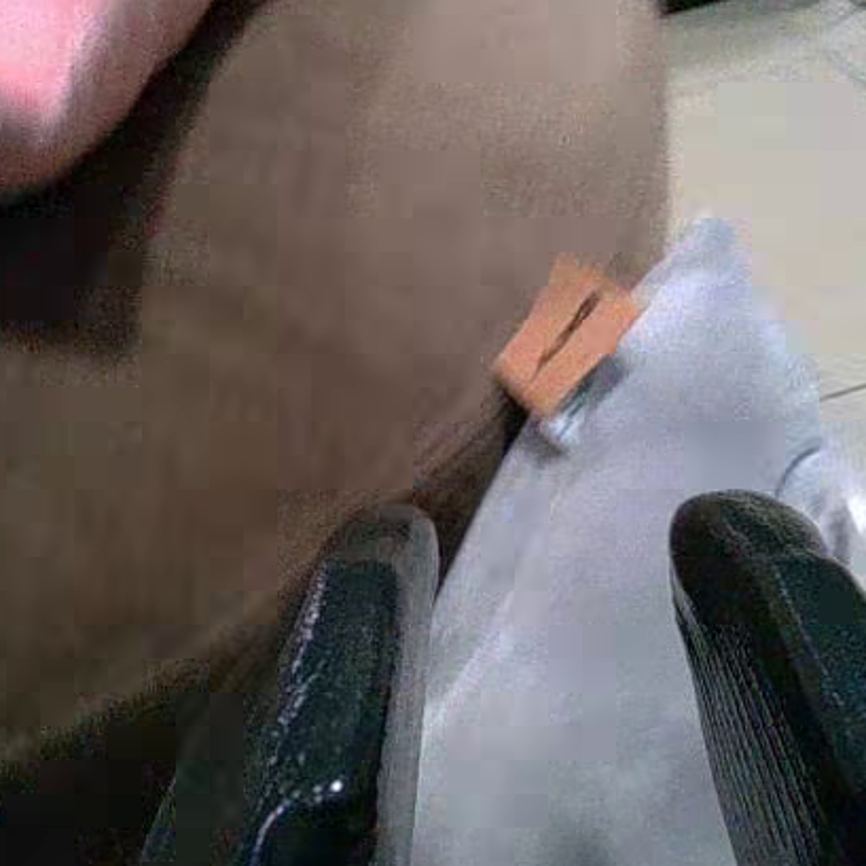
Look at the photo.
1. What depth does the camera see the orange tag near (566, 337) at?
approx. 27.2 cm
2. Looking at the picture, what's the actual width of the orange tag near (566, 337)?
approx. 4.8 cm
